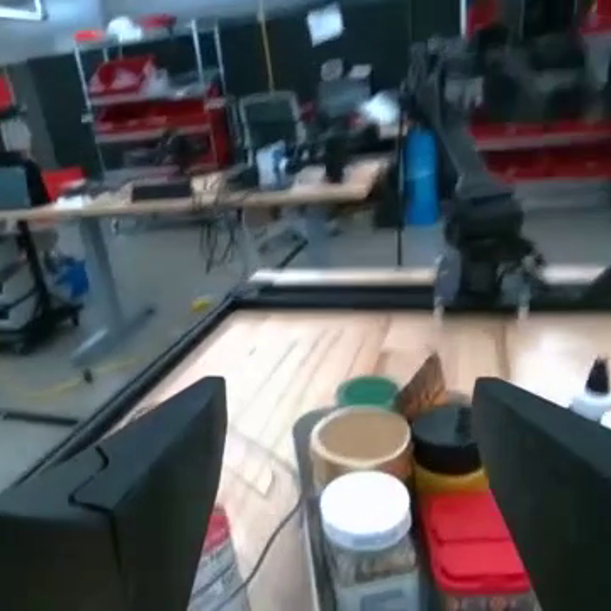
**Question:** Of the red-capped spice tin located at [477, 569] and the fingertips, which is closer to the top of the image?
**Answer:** the fingertips

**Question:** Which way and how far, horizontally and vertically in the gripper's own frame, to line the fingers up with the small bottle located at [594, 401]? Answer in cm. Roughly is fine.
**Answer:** 18 cm right, 12 cm down

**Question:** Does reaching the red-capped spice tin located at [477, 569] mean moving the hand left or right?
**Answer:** right

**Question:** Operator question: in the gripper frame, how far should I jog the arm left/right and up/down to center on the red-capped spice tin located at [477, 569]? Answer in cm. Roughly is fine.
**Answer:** 7 cm right, 15 cm down

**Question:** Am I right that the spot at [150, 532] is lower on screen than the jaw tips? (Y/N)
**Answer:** Y

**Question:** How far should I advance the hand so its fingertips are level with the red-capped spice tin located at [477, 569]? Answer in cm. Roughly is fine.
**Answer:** 11 cm

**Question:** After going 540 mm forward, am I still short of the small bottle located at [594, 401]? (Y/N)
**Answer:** N

